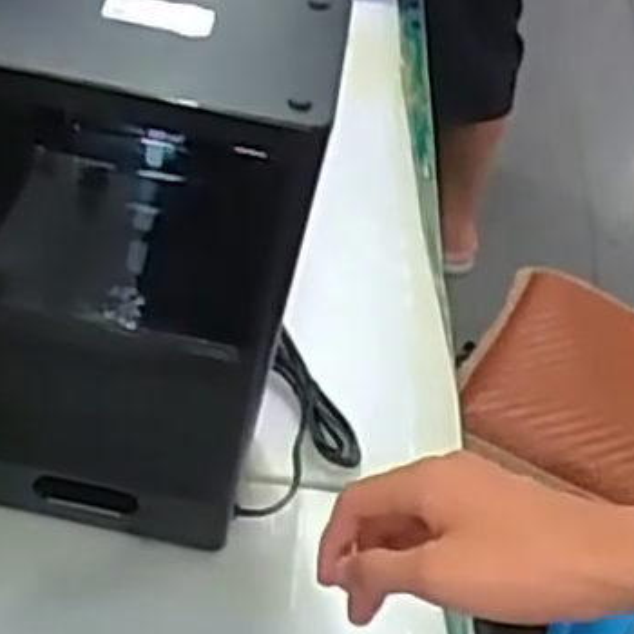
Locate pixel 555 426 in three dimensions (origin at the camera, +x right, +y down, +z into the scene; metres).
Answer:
(0.237, 0.110, 1.245)

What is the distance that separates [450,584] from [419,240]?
588mm

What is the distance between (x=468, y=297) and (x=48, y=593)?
5.234 ft

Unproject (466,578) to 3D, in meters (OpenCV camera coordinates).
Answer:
(0.060, 0.106, 0.497)

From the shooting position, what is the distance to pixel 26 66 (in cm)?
56.8

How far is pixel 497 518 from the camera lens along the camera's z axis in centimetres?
51.1

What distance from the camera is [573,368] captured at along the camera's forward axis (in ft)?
4.302

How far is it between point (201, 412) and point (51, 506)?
156 mm

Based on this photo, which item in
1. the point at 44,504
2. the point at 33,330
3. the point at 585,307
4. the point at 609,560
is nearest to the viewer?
the point at 609,560

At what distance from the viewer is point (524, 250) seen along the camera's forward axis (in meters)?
2.367

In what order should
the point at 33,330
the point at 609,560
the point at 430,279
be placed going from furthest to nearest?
the point at 430,279
the point at 33,330
the point at 609,560

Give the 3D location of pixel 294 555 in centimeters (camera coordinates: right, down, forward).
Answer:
(-1.5, 16.1, 82.2)

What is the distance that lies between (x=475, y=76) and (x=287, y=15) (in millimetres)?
1396

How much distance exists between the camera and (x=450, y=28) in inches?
73.62

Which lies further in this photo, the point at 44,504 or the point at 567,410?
the point at 567,410

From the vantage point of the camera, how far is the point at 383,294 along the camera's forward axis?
1.037 metres

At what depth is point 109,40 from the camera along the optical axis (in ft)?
1.972

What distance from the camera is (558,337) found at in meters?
1.346

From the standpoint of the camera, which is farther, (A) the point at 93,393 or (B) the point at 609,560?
(A) the point at 93,393

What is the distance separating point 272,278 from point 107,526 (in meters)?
0.253

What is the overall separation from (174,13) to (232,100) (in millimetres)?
78

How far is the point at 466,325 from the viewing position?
2296 millimetres

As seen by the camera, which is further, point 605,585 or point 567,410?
point 567,410
